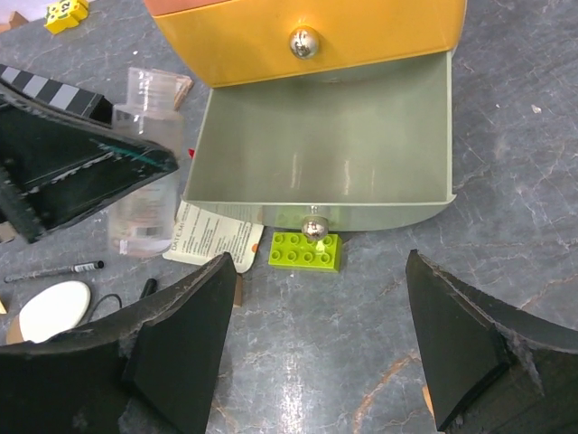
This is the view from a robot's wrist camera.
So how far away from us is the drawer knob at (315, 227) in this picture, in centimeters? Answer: 31.9
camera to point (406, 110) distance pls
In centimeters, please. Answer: 34.9
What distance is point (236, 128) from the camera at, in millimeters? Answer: 380
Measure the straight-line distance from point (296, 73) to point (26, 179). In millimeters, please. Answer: 211
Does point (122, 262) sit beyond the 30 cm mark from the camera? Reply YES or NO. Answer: YES
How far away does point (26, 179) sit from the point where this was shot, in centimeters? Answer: 20.4
